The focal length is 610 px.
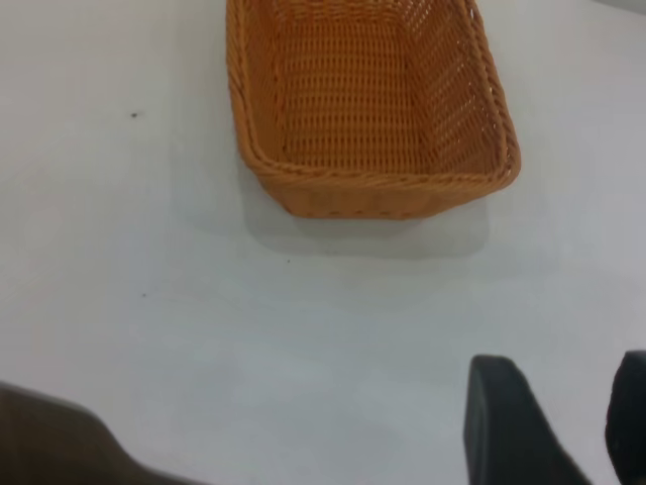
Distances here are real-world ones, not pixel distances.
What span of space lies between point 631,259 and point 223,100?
36.5 centimetres

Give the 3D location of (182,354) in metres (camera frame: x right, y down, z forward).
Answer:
(-0.093, 0.074, 0.423)

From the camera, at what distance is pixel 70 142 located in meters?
0.49

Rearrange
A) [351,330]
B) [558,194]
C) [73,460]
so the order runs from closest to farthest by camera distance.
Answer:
[73,460], [351,330], [558,194]

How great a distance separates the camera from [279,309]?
447 mm

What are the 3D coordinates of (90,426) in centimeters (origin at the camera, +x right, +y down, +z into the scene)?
(-14.5, 11.4, 39.4)

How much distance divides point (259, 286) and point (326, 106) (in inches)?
6.97

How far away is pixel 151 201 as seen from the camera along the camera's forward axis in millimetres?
478

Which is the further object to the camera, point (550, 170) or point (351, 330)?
point (550, 170)

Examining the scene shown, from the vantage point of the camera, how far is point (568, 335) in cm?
46.5

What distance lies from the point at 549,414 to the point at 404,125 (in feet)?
0.85

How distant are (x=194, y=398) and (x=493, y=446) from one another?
0.34 m

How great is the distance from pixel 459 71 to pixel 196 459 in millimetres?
349

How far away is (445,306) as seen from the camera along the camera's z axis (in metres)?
0.46

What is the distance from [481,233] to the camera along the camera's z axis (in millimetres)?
501

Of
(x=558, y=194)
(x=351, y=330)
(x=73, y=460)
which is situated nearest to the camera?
(x=73, y=460)

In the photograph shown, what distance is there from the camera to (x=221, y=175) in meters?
0.50

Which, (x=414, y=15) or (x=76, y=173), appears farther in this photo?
(x=414, y=15)

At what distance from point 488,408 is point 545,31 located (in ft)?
2.02

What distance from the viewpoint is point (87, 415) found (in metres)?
0.40

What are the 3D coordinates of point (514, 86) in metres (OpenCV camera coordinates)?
(0.186, -0.153, 0.587)

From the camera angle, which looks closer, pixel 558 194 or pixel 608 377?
pixel 608 377

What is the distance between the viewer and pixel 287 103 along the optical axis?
526mm
